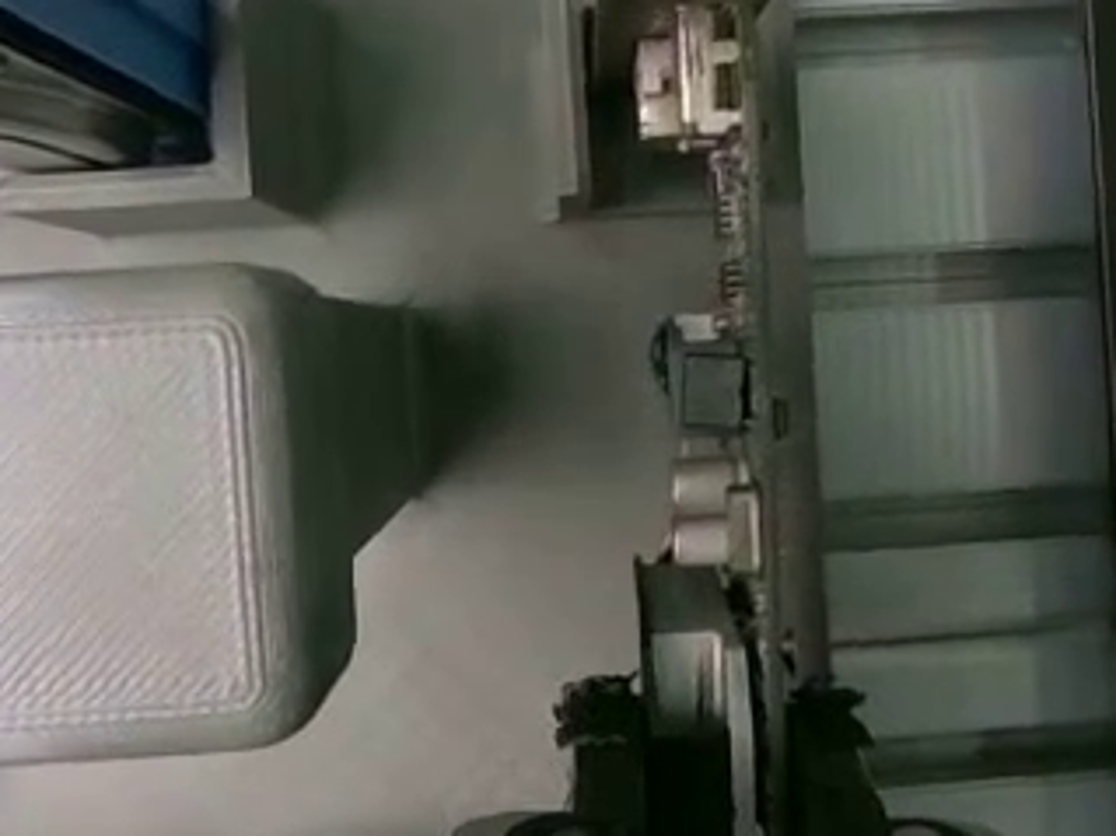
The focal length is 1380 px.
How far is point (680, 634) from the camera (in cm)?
15.0
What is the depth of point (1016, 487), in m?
0.227
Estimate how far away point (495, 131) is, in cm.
22.0
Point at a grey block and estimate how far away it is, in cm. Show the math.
Pixel: (110, 484)
Edge pixels: (110, 274), (137, 753)
Size in the image = sqrt((137 - 110)^2 + (753 - 274)^2) = 480 px
Physical size: about 2.8 cm
Depth = focal length * physical size / size in the image = 1380 * 2.8 / 480 = 8.0 cm
